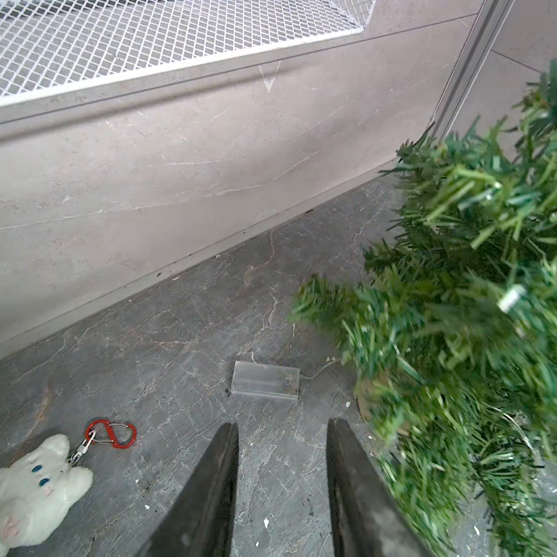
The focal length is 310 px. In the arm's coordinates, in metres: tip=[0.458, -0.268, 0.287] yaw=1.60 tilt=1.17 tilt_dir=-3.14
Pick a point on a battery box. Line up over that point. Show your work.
Battery box: at (264, 385)
Spot straight below the gripper: (264, 514)
Offset right in the image ≈ -0.004 m
Offset up in the image ≈ 0.114 m
Image right, in the arm's axes = (cos(yaw), sin(yaw)) = (cos(1.60), sin(1.60)) = (-0.029, 1.000)
Image up, in the arm's axes = (-sin(yaw), cos(yaw)) = (-1.000, -0.029)
Move = offset right × image right + offset up × image up = -0.004 × (-0.029, 1.000) + 0.114 × (-1.000, -0.029) = (-0.114, -0.007) m
New position = tip + move = (0.458, -0.268) + (-0.114, -0.007) = (0.344, -0.275) m
Length of the move = √((-0.114)² + (-0.007)²) = 0.114 m
Lined up to begin with (within 0.02 m)? 0.114 ≥ 0.02, so no
